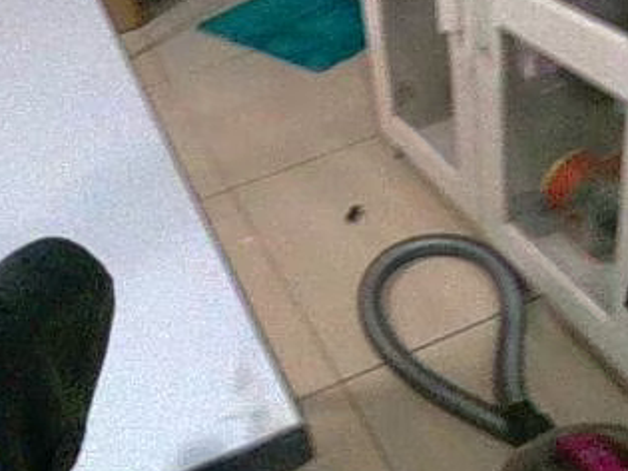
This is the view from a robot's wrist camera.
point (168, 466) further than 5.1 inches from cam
yes
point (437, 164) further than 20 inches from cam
yes
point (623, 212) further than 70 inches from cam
no
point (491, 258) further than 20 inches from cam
yes
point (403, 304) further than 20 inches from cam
yes
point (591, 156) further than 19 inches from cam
yes
